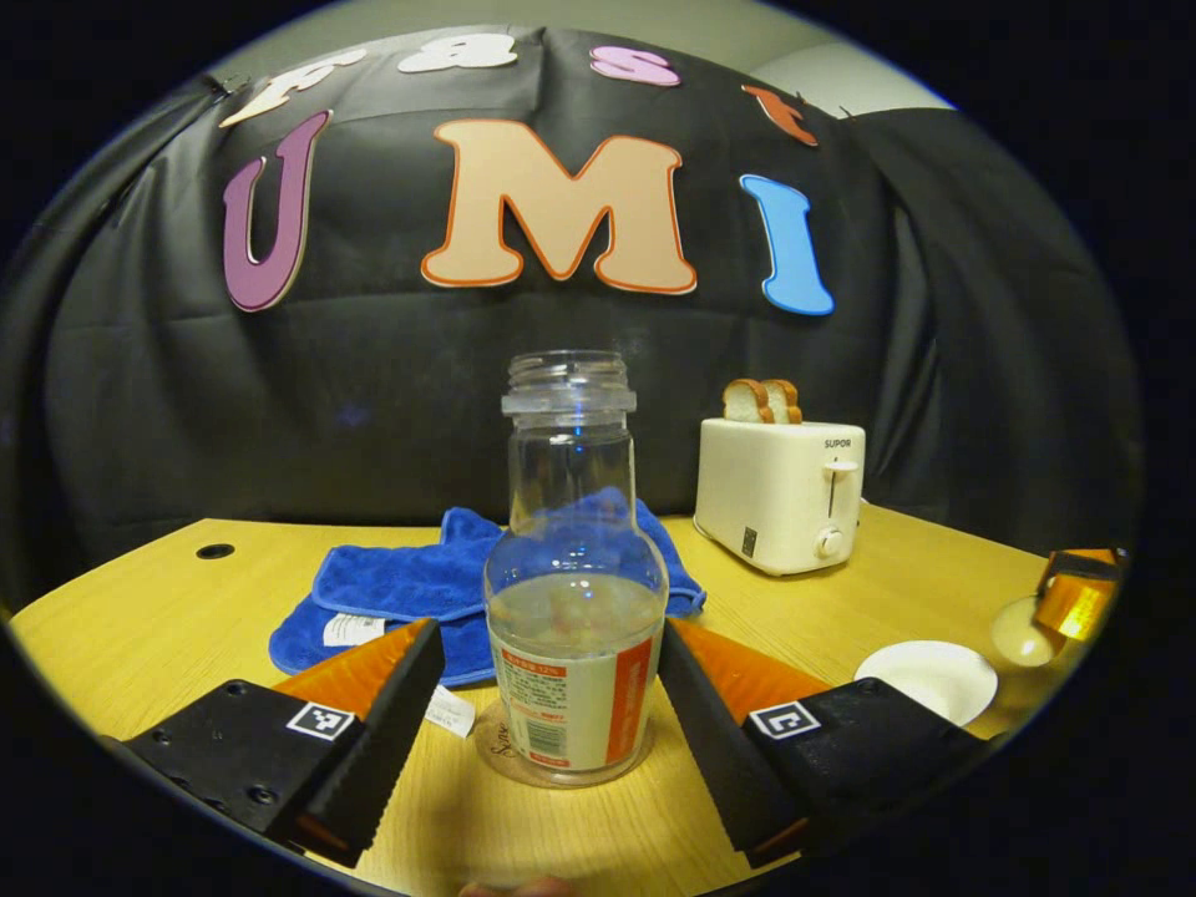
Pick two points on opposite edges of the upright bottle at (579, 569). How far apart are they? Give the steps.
Actual span ≈ 5.4 cm
Endpoints: (485, 569), (667, 569)
Span in the image = 667 - 485 = 182 px
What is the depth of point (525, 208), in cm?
40.6
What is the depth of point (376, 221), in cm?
38.5
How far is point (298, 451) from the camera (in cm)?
44.5
